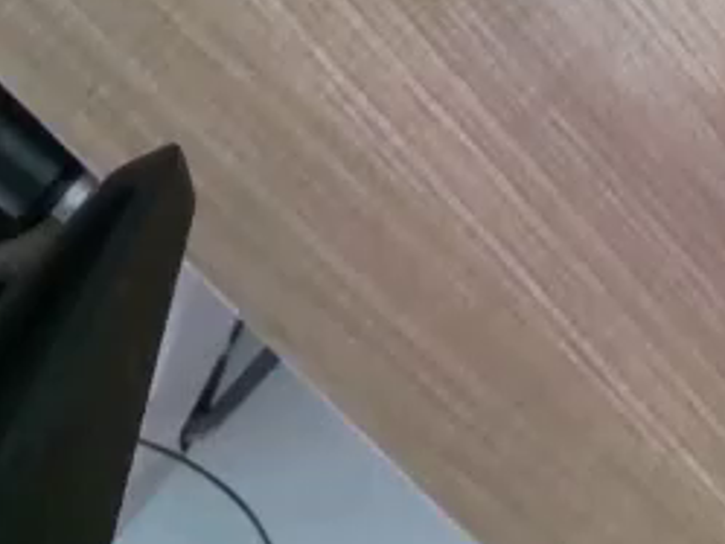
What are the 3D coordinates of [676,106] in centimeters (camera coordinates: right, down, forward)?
(8.5, -4.5, 24.6)

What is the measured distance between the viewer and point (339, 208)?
0.261 meters

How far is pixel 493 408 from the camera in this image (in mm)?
273

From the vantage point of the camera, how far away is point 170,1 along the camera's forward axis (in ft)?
0.823

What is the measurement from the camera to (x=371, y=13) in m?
0.247

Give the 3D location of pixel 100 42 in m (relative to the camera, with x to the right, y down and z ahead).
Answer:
(-0.067, -0.060, 0.255)

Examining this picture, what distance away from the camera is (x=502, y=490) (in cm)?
27.8

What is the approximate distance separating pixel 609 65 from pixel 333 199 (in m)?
0.083

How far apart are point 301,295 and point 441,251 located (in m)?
0.041

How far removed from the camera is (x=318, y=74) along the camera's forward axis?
0.829 feet

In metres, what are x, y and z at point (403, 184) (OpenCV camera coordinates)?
(0.012, -0.024, 0.258)

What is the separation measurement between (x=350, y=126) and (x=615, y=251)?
0.081 metres

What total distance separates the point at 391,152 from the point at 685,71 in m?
0.082

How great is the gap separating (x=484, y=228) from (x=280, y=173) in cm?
5.7

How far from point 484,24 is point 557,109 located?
3.0 cm

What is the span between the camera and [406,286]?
265mm

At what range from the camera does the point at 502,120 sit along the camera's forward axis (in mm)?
251

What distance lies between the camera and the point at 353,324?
26.8 cm
